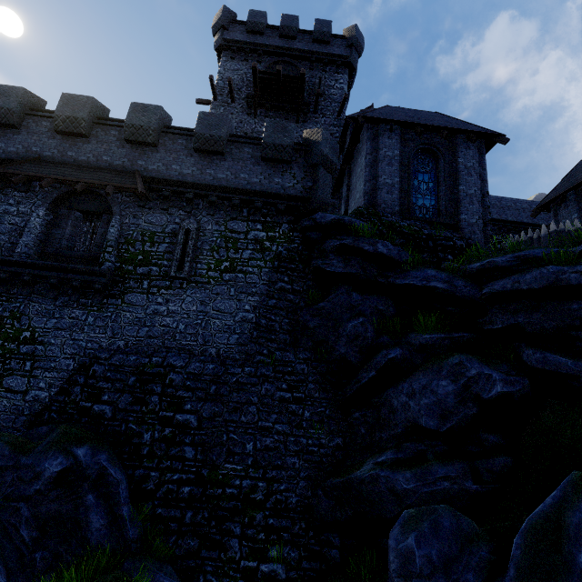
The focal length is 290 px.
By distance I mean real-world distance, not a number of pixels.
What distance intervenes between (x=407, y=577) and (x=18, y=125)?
19.7m

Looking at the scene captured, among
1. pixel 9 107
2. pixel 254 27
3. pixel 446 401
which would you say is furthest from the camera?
pixel 254 27

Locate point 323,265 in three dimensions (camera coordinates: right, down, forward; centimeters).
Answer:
(127, -102, 1142)

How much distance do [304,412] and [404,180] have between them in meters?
11.1

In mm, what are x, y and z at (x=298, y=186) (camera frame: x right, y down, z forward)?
(342, -4612, 12891)

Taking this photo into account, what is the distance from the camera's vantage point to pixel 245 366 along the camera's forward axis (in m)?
11.1

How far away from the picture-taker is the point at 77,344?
36.4 feet

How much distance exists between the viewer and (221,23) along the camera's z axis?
21844 millimetres

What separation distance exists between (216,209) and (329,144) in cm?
599

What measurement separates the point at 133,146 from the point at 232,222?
5.59 meters

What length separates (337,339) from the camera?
1046 cm

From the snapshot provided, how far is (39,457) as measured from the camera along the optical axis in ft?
26.0

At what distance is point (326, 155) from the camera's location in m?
13.2

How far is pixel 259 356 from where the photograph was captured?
11148mm

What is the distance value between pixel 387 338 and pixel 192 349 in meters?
7.34

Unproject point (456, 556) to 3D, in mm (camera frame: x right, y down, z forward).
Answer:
(2550, 4096, 4496)

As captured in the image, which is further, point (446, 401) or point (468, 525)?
point (446, 401)

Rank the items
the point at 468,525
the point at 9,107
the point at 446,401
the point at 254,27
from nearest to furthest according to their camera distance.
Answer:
1. the point at 468,525
2. the point at 446,401
3. the point at 9,107
4. the point at 254,27

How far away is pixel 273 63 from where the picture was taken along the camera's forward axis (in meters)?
22.3

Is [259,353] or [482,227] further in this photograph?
[482,227]

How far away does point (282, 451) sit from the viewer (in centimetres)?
988

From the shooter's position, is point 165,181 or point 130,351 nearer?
point 130,351

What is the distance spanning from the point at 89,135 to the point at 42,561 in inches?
592
